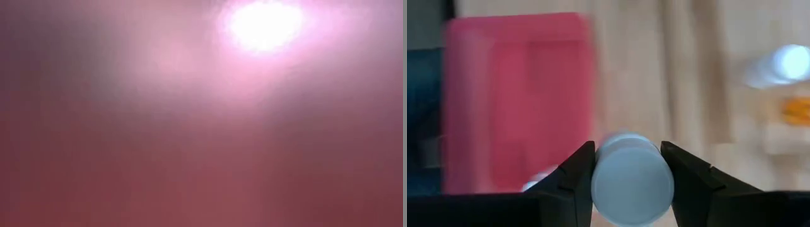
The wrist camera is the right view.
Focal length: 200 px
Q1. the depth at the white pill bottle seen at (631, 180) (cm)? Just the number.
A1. 8.1

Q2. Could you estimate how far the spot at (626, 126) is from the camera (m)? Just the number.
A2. 0.299

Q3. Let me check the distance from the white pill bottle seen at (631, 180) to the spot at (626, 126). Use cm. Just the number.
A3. 21.9

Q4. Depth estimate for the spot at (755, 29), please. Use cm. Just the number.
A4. 27.6

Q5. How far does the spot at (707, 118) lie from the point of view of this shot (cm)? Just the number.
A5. 28.5

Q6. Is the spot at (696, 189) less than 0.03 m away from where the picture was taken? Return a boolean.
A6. false

